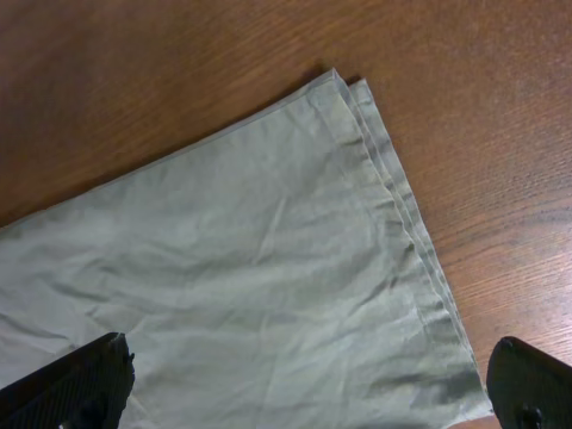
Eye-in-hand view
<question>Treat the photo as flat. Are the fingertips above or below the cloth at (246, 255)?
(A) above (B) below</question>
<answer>(B) below</answer>
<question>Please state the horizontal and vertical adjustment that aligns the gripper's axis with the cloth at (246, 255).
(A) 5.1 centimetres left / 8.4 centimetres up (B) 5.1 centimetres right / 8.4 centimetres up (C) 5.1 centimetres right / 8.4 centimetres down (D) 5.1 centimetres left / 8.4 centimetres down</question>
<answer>(D) 5.1 centimetres left / 8.4 centimetres down</answer>
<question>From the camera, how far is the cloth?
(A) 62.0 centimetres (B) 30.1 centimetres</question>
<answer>(B) 30.1 centimetres</answer>
